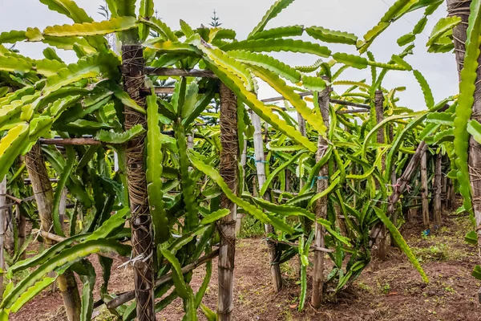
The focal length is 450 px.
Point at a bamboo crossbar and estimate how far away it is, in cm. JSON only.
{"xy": [159, 282], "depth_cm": 285.2}
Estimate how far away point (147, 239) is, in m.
2.755
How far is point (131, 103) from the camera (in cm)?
256.8
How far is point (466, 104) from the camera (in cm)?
265.6
